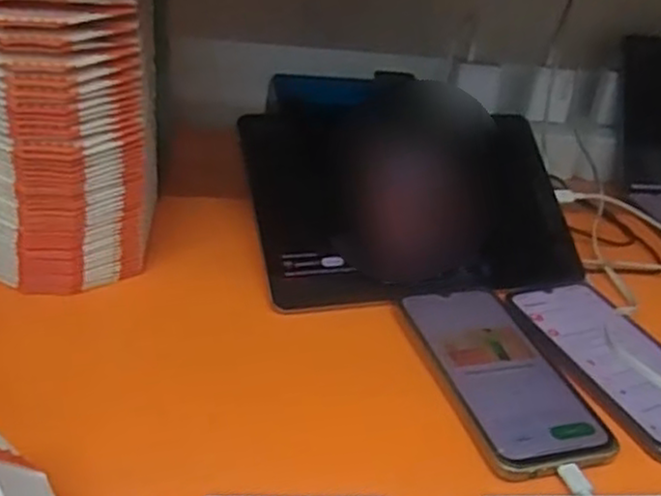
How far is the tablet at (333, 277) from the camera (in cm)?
56.2
